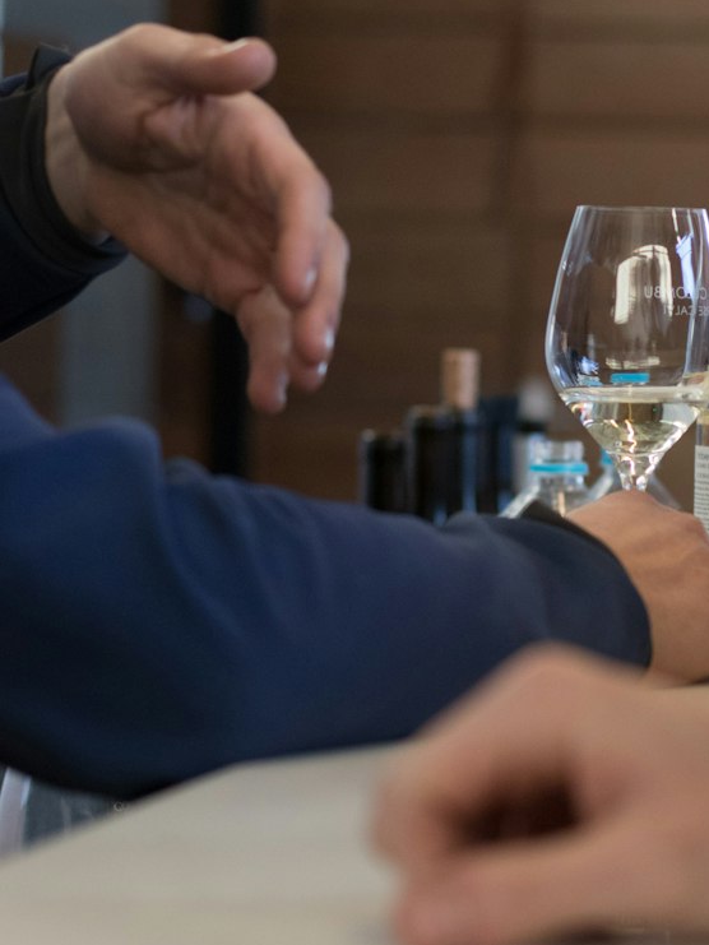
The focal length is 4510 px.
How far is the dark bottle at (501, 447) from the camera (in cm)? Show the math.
Edge pixels: (498, 395), (498, 513)
Real span ≈ 6.6 cm
Apparent span = 513 − 395 = 118 px
Distance from the camera = focal length × real span ÷ apparent span = 4510 × 6.6 ÷ 118 = 252.3 cm
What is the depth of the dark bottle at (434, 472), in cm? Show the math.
Edge pixels: (434, 407), (433, 523)
Real span ≈ 6.1 cm
Apparent span = √((434 − 433)² + (523 − 407)²) = 116 px
Distance from the camera = focal length × real span ÷ apparent span = 4510 × 6.1 ÷ 116 = 237.2 cm
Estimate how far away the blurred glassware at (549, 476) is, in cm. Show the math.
Edge pixels: (501, 515), (580, 440)
Real span ≈ 5.4 cm
Apparent span = √((580 − 501)² + (515 − 440)²) = 109 px
Distance from the camera = focal length × real span ÷ apparent span = 4510 × 5.4 ÷ 109 = 223.4 cm
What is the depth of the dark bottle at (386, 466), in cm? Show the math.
Edge pixels: (382, 431), (384, 512)
Real span ≈ 4.3 cm
Apparent span = √((384 − 382)² + (512 − 431)²) = 81 px
Distance from the camera = focal length × real span ÷ apparent span = 4510 × 4.3 ÷ 81 = 239.4 cm
